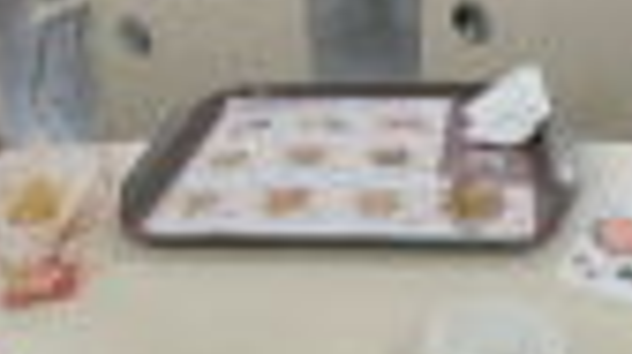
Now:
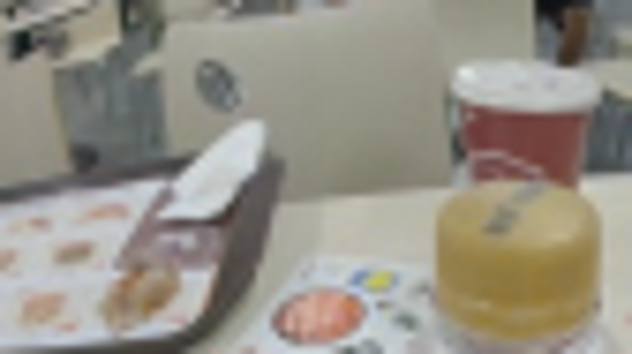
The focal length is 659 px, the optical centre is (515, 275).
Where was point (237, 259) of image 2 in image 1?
[552, 184]
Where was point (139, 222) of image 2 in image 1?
[444, 138]
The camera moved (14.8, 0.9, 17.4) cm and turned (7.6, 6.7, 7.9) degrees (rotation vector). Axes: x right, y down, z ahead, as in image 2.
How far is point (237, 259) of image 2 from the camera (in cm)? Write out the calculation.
Match in image 1: (552, 184)
Lens distortion: too large to triangulate
Depth: about 40.2 cm
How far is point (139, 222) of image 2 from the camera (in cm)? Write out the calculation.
Match in image 1: (444, 138)
Lens distortion: too large to triangulate
Depth: about 48.0 cm
